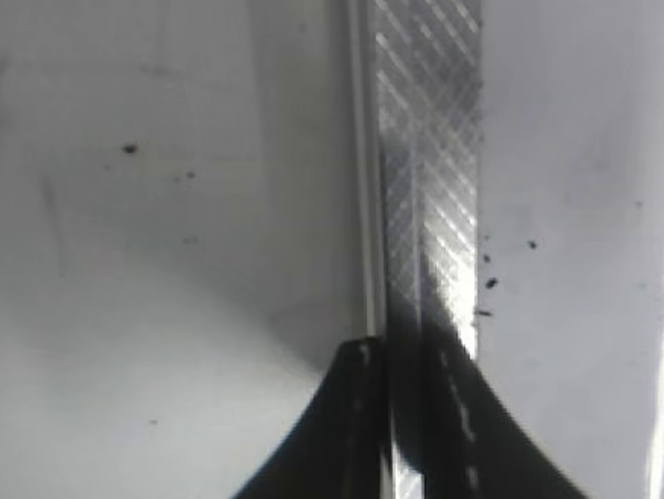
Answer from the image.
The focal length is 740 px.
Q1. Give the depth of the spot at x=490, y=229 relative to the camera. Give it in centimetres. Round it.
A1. 11 centimetres from the camera.

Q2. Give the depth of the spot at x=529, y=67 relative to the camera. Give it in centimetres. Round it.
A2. 10 centimetres from the camera.

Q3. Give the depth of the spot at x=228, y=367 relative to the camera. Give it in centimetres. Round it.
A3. 12 centimetres from the camera.

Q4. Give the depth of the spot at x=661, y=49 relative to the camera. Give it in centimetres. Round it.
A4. 10 centimetres from the camera.

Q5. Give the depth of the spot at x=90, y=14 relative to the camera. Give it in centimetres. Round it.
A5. 10 centimetres from the camera.

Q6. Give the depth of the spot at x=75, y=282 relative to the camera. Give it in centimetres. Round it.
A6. 11 centimetres from the camera.

